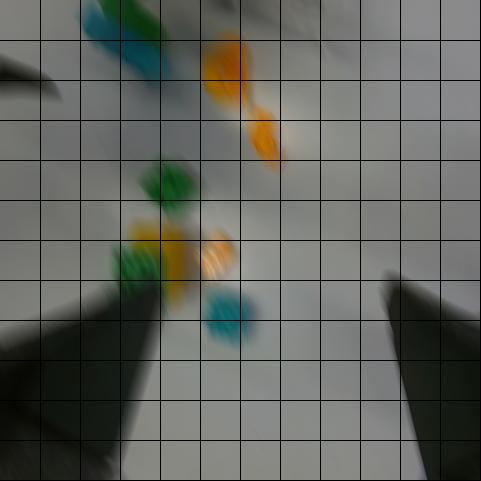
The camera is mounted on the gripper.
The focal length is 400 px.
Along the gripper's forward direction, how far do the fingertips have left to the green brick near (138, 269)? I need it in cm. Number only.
8.5
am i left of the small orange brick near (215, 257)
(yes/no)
No
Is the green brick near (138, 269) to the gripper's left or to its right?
left
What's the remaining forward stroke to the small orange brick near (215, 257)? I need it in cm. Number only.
11.8
